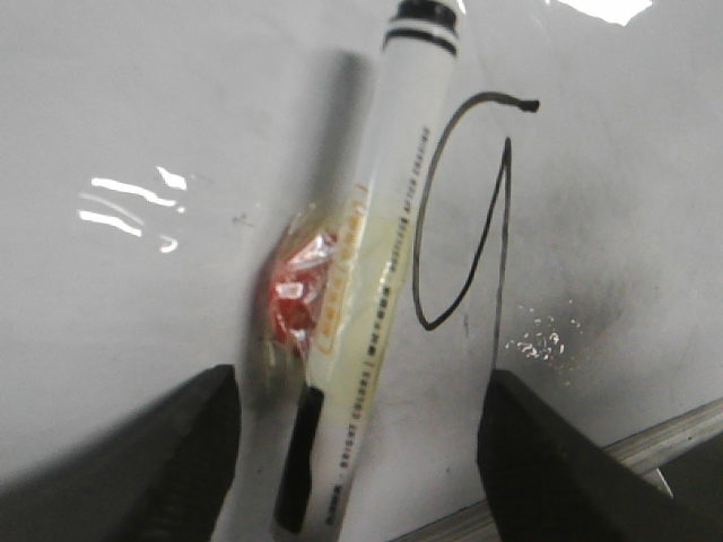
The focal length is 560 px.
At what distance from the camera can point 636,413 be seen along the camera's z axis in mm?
260

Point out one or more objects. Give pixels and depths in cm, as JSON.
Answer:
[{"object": "marker", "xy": [377, 272], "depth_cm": 11.4}]

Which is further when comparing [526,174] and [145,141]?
[526,174]

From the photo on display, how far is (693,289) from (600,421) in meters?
0.087

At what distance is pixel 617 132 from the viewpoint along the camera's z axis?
0.206 metres

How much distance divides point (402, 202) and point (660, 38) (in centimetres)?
15.8

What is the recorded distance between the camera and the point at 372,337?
115 millimetres

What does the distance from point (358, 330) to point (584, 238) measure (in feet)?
0.414

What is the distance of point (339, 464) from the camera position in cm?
11.6

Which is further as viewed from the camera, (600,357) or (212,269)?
(600,357)

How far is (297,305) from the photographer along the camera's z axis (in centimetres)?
12.6

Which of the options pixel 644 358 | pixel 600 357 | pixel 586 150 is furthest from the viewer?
pixel 644 358

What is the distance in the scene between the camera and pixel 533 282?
0.192 meters

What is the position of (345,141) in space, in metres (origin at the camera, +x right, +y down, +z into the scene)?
(-0.004, -0.026, 0.134)

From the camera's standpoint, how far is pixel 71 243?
0.335 ft

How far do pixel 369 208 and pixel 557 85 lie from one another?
0.330 feet

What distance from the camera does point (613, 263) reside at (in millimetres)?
223

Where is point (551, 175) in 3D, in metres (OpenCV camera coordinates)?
(0.063, -0.024, 0.187)
